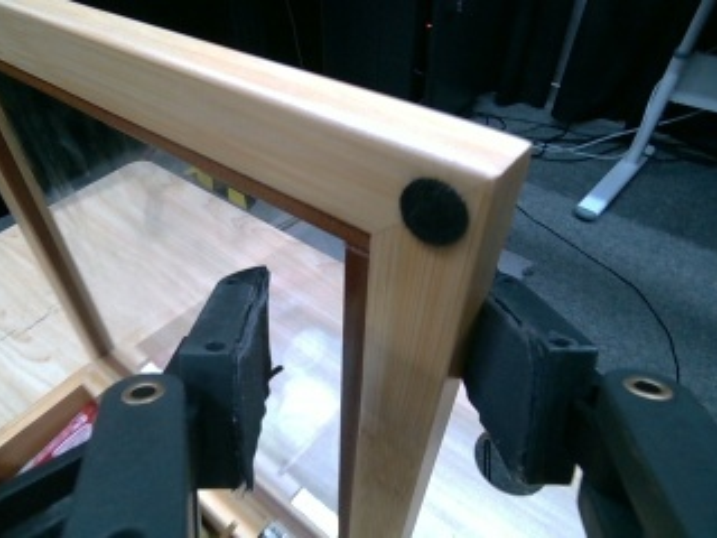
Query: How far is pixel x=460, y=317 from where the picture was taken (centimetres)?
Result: 7.5 cm
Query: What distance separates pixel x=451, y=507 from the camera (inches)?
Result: 12.7 in
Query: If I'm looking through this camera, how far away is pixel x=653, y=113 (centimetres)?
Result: 160.2 cm
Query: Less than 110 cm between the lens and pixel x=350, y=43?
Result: no
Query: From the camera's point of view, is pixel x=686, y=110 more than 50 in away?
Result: yes
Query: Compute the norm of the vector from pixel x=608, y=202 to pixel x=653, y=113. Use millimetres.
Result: 327 mm
